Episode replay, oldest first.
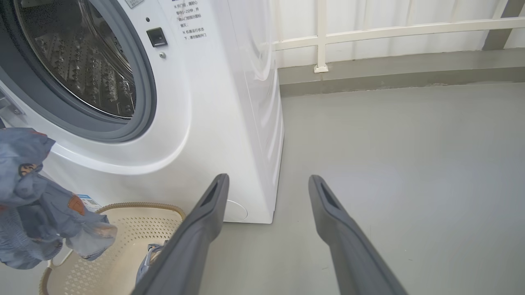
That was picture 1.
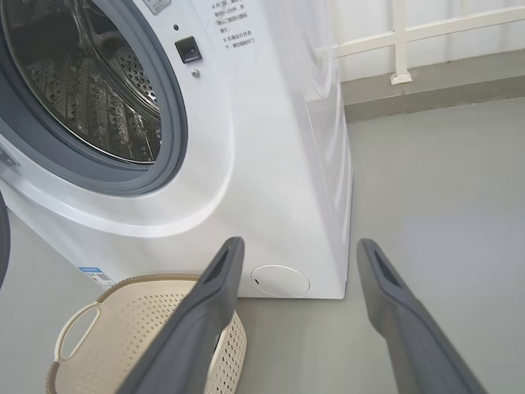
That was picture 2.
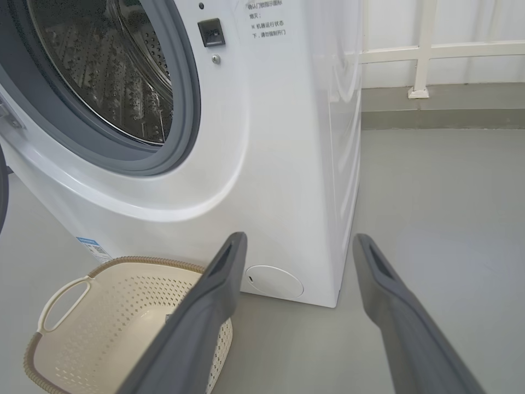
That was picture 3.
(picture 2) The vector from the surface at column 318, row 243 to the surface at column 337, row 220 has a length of 8.3cm.
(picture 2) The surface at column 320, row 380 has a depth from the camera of 43.3cm.
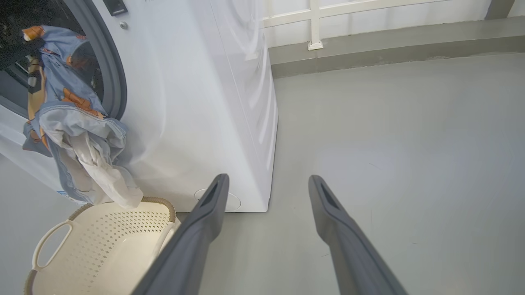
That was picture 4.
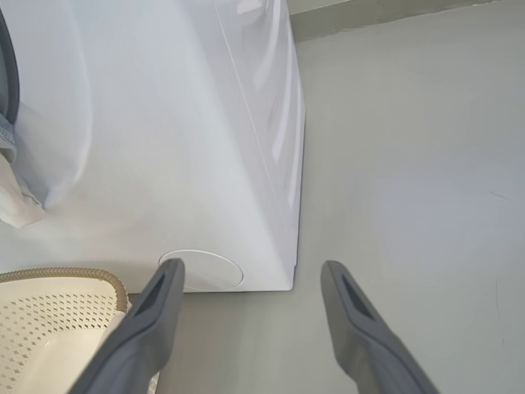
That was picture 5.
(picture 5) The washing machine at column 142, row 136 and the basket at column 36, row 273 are 29.8cm apart.
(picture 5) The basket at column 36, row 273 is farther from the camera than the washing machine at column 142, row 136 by 16.0cm.
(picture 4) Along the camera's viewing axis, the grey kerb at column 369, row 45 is 89.1cm out.
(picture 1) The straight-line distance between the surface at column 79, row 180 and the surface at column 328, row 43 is 108.1cm.
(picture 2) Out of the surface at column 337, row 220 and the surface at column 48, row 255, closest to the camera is the surface at column 337, row 220.
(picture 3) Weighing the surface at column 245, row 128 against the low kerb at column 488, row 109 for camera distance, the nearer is the surface at column 245, row 128.
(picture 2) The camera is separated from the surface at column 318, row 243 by 42.1cm.
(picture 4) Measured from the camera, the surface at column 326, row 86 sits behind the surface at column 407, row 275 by 50.2cm.
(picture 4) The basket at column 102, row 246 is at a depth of 50.2cm.
